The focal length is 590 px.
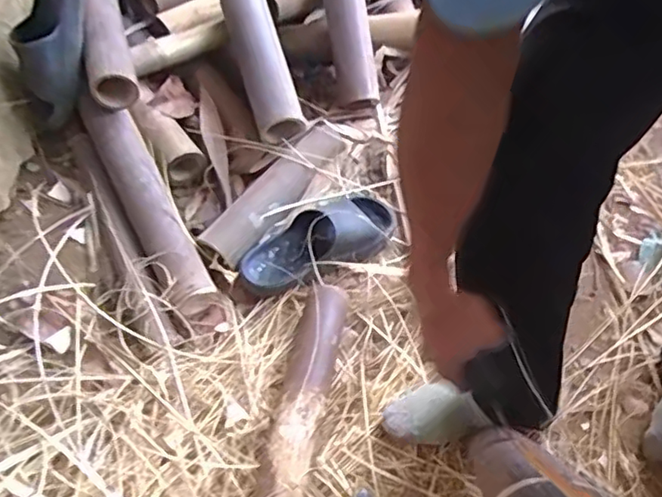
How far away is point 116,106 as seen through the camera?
1032 mm

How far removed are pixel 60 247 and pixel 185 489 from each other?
447mm

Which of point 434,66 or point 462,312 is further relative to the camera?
point 462,312

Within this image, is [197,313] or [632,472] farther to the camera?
[197,313]

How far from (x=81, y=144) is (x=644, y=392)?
3.299 feet

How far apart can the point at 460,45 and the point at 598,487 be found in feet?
2.051

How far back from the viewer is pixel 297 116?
3.623ft

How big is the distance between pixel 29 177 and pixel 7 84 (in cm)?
14.4

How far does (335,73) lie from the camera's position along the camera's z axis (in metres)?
1.275

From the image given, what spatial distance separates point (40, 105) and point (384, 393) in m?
0.726

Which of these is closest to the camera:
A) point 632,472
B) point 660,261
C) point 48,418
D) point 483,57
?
point 483,57

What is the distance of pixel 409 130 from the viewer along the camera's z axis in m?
0.459

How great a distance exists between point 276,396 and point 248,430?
75 millimetres

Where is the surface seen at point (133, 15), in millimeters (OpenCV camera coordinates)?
(-355, -421, 1214)

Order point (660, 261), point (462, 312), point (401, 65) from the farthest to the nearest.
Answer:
1. point (401, 65)
2. point (660, 261)
3. point (462, 312)

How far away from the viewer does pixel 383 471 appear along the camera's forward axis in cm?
76.4

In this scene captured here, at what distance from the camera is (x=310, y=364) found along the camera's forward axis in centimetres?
83.4

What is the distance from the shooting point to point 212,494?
2.543 feet

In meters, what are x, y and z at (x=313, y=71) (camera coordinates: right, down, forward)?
(-0.028, -0.353, 1.274)

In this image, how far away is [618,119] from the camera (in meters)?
0.540

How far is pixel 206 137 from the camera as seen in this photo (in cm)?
113.4

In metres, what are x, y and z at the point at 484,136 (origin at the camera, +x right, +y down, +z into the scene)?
(0.118, -0.084, 0.453)
